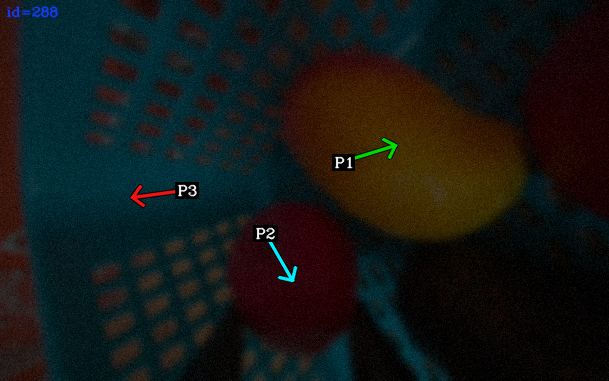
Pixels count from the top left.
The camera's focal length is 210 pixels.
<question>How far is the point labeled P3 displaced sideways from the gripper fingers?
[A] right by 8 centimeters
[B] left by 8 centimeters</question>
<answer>[B] left by 8 centimeters</answer>
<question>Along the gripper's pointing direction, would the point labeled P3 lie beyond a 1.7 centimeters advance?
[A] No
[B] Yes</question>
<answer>[B] Yes</answer>
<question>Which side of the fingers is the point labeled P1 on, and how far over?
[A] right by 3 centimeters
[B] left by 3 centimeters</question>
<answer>[A] right by 3 centimeters</answer>
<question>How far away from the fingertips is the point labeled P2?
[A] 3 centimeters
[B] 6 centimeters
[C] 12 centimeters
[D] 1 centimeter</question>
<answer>[A] 3 centimeters</answer>
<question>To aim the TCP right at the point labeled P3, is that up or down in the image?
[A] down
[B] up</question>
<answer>[B] up</answer>
